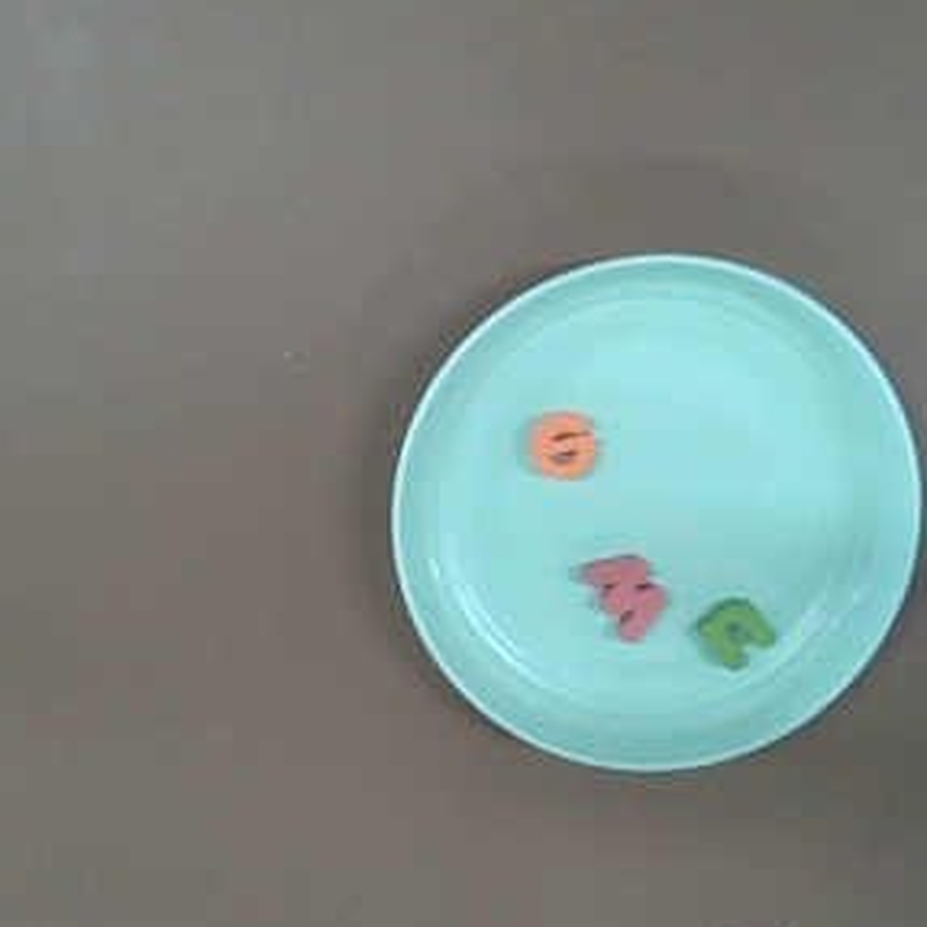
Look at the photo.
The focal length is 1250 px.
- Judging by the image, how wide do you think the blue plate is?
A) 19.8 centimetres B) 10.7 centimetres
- A
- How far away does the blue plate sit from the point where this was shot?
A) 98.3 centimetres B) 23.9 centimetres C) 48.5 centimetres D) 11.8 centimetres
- C
